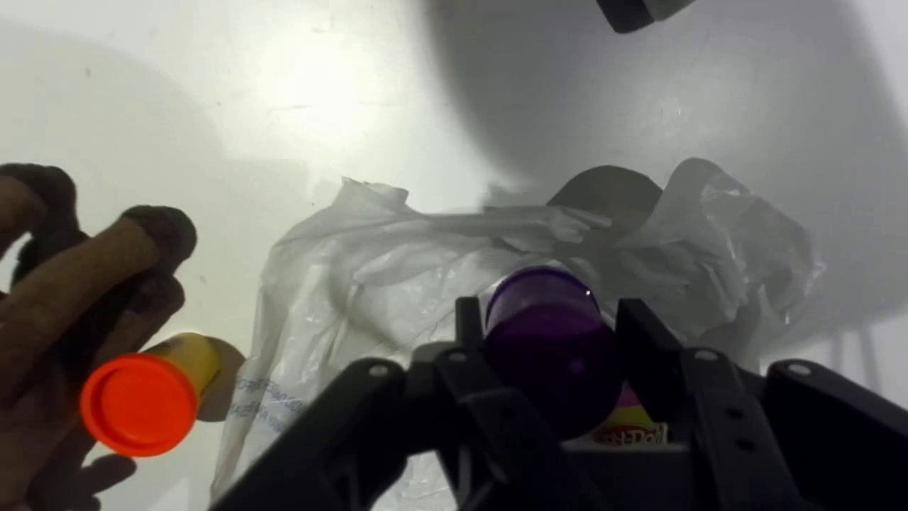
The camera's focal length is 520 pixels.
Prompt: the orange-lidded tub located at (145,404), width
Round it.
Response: 0.05 m

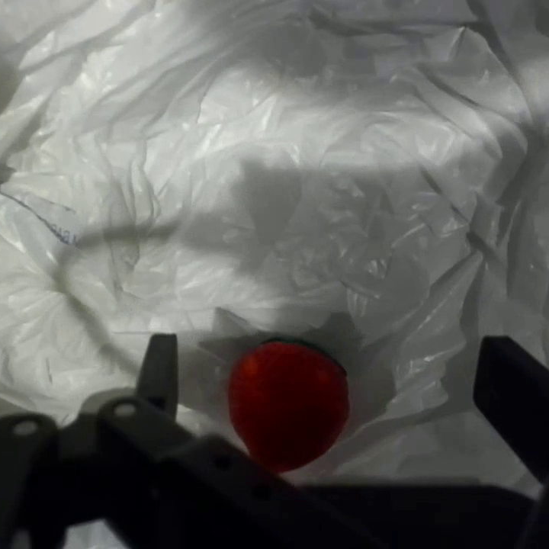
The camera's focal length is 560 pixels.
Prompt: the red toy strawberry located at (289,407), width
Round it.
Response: 0.05 m

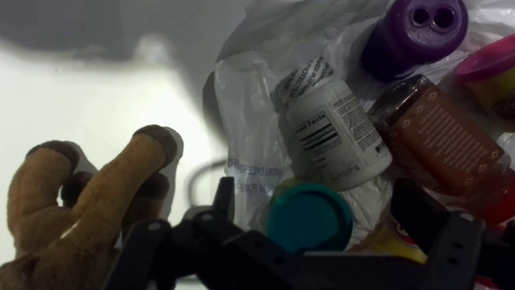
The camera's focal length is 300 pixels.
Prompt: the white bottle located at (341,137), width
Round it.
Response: 0.04 m

